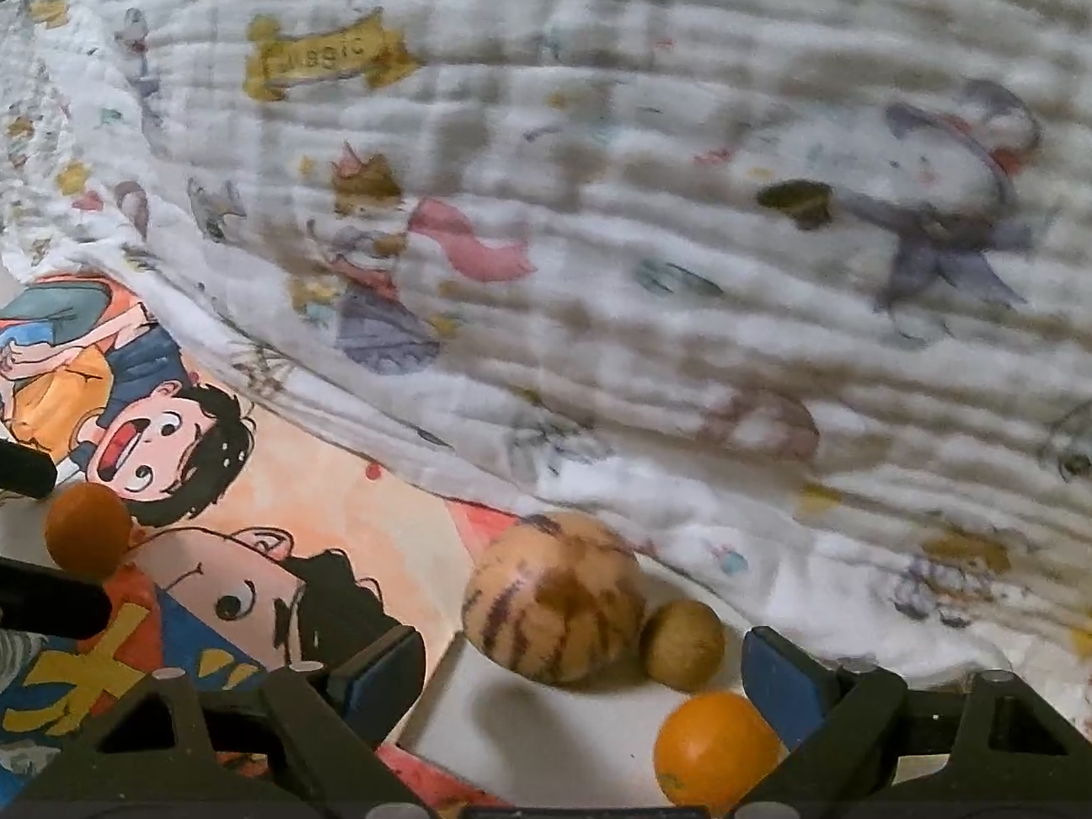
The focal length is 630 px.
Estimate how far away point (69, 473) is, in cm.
20.1
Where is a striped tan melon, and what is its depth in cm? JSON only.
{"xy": [554, 598], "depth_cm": 16.4}
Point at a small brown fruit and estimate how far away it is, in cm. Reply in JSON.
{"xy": [682, 643], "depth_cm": 18.2}
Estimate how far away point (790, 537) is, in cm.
20.2
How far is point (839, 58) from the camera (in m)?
0.112
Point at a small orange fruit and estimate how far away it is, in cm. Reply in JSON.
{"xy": [714, 750], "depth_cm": 15.0}
